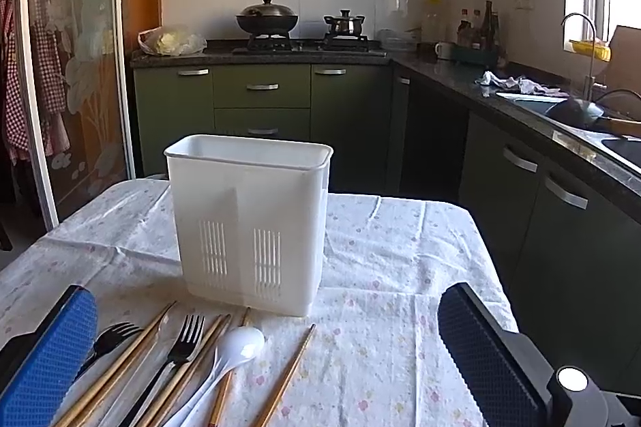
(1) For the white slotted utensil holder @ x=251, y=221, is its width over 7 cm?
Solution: yes
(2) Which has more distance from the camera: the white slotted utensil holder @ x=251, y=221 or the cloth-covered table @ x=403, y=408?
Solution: the white slotted utensil holder
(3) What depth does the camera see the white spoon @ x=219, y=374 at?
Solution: 32 cm
